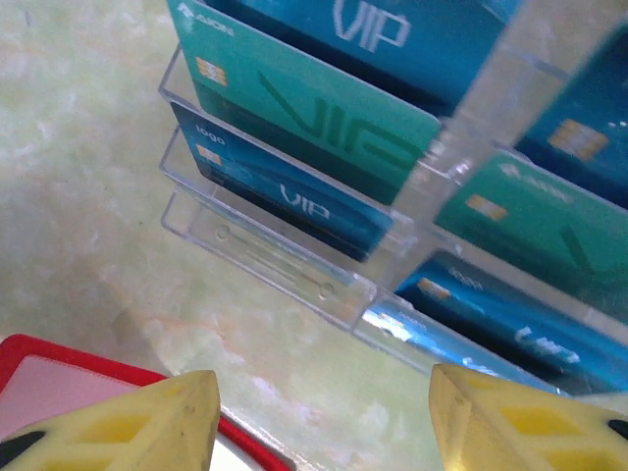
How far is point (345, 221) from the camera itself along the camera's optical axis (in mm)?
139

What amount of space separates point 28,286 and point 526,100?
0.841 ft

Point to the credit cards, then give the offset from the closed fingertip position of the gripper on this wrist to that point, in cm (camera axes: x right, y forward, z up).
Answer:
[314,118], offset (-0.2, 2.8, 7.4)

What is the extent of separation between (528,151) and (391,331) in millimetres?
107

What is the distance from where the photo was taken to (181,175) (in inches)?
8.08

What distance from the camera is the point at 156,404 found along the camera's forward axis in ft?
0.239

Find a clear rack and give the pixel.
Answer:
(266, 266)

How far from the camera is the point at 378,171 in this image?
0.422 feet

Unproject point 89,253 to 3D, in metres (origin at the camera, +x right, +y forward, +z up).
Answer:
(-0.127, 0.211, -0.010)

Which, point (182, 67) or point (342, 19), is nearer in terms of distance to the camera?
point (342, 19)

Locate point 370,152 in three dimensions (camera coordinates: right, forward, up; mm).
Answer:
(17, 122, 27)

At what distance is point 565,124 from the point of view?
9.5cm

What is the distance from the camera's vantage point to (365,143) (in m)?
0.119

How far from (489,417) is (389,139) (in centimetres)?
7.6

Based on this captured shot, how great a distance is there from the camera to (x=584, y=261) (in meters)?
0.114

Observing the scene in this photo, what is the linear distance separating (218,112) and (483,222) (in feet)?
0.342

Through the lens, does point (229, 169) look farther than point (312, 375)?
No

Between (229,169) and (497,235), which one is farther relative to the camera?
(229,169)

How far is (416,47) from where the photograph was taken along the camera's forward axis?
0.098 meters
